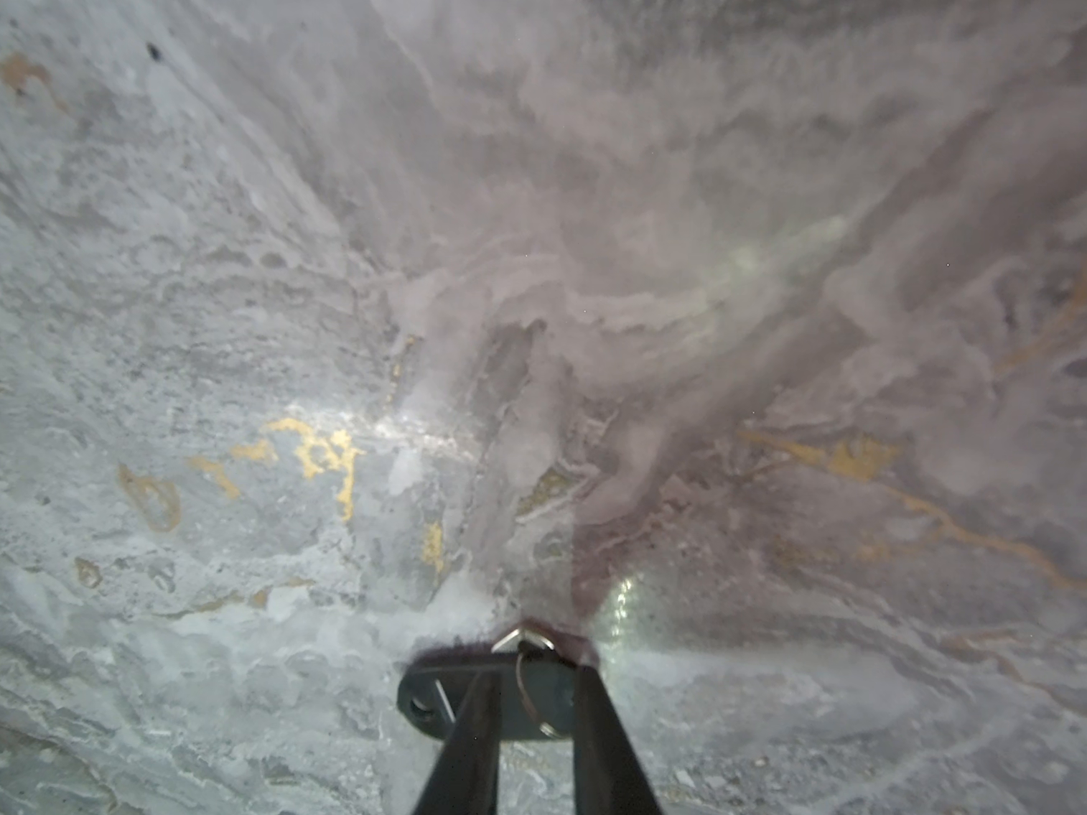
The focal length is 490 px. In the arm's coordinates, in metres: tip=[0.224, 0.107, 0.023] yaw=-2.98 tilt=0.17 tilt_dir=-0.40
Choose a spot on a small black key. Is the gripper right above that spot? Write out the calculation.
Small black key: pixel (429, 699)
Going straight down, the gripper lands at: (537, 636)
Error right in the picture ≈ -0.026 m
Error up in the picture ≈ -0.019 m
Picture right, in the arm's axes = (cos(yaw), sin(yaw)) = (cos(-2.98), sin(-2.98)) = (-0.987, -0.161)
Picture up, in the arm's axes = (-sin(yaw), cos(yaw)) = (0.161, -0.987)
Move = error right × picture right + error up × picture up = -0.026 × (-0.987, -0.161) + (-0.019) × (0.161, -0.987) = (0.023, 0.023) m
Goal = tip + move = (0.224, 0.107) + (0.023, 0.023) = (0.247, 0.130) m
Length of the move = √(0.023² + 0.023²) = 0.033 m
Lined up (within 0.02 m)? 0.033 ≥ 0.02, so no
